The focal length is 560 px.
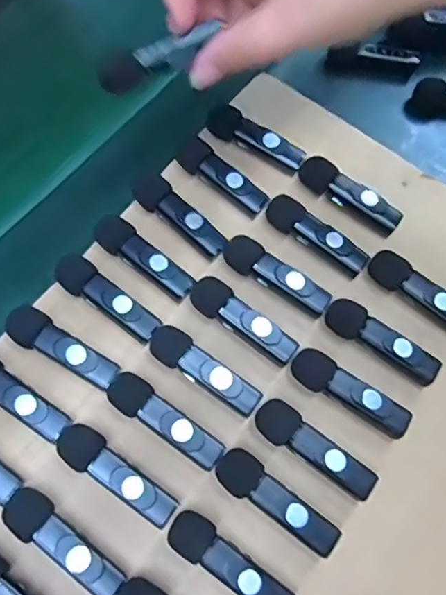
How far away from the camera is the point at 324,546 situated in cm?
26.1

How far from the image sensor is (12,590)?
0.787ft

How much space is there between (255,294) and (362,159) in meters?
0.117

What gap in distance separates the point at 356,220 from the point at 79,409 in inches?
7.49

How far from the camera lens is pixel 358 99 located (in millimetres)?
405

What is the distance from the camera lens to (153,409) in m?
0.274

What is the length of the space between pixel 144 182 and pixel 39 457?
0.524 feet

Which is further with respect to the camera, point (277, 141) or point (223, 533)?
point (277, 141)

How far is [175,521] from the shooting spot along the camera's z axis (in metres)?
0.258

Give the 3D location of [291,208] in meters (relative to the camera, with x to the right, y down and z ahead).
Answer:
(0.039, -0.051, 0.320)

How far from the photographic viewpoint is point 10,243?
0.338 meters

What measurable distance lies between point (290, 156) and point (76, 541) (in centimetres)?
23.9

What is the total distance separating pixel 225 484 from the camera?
26.6 cm

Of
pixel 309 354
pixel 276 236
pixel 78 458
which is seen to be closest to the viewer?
pixel 78 458

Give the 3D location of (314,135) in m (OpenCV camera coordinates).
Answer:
(0.059, -0.104, 0.360)

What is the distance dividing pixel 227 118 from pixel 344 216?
91 mm

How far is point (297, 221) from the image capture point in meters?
0.316

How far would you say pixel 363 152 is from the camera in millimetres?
354

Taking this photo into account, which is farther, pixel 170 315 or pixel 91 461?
pixel 170 315

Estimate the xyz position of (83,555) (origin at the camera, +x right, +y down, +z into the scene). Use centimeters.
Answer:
(-6.2, 11.5, 24.7)

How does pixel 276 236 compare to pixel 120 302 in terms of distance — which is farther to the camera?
pixel 276 236

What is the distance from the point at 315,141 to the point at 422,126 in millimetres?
93

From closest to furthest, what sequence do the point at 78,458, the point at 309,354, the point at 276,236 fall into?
the point at 78,458 < the point at 309,354 < the point at 276,236
